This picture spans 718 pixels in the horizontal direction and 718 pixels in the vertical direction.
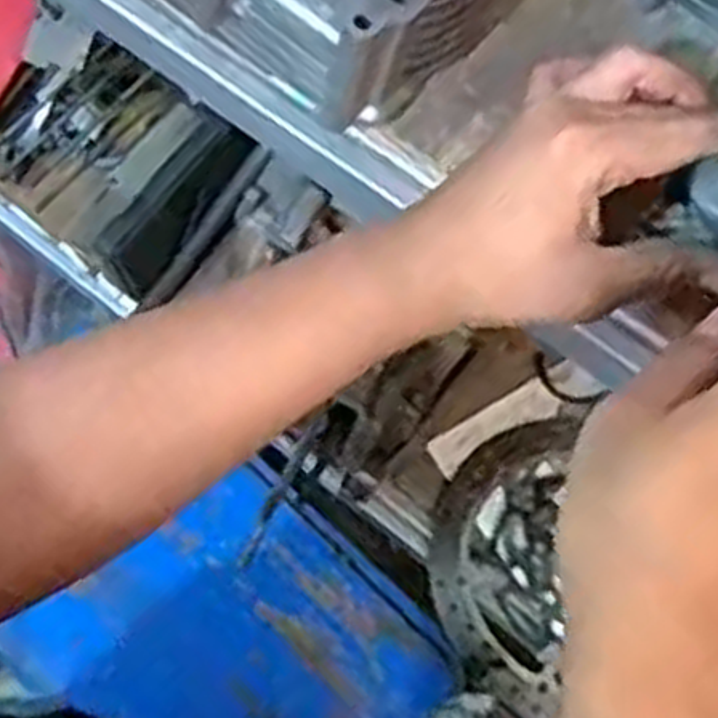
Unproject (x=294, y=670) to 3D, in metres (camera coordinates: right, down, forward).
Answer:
(-0.056, 0.257, 1.033)

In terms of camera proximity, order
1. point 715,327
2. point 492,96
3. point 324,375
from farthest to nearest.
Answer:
1. point 492,96
2. point 324,375
3. point 715,327

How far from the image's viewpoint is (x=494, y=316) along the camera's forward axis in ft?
1.561

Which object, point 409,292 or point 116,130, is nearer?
point 409,292

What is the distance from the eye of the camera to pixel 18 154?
1.085 m

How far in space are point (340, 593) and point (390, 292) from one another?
25.28 inches

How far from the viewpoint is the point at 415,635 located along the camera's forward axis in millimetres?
1049

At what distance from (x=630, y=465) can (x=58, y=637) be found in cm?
74.2

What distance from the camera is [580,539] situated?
0.386m

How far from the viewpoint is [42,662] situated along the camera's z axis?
100.9cm

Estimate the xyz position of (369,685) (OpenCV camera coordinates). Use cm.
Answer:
(0.6, 26.5, 102.5)

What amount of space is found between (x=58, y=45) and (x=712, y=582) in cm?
83.2

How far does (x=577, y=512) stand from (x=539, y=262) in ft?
0.385

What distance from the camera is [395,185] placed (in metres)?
0.541

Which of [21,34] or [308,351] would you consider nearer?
[308,351]

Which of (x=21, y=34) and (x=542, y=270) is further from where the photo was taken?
(x=21, y=34)

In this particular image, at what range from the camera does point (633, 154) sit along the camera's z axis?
0.463 metres

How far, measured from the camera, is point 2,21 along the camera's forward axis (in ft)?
3.376

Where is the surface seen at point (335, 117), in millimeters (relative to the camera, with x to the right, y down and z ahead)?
(-10, -102, 512)

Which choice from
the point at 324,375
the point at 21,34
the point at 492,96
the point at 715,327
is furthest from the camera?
the point at 21,34

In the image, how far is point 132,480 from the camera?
1.483ft

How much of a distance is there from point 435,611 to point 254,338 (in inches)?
24.24

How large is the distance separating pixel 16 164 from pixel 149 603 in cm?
41.2
